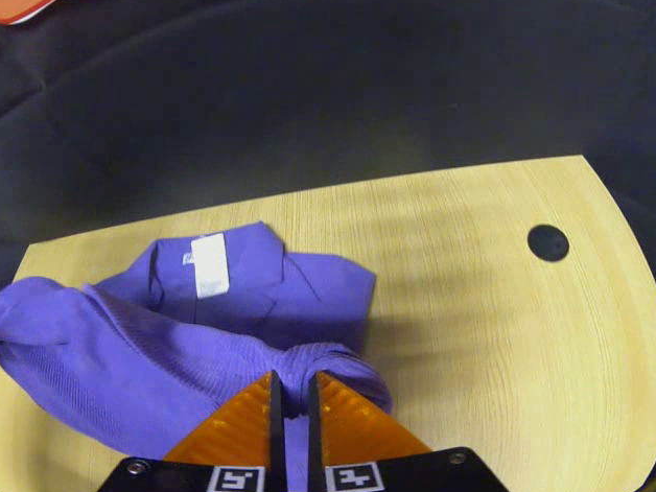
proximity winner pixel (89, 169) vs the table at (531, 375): The table at (531, 375).
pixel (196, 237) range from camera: 440 millimeters.
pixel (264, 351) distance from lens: 144 millimeters.
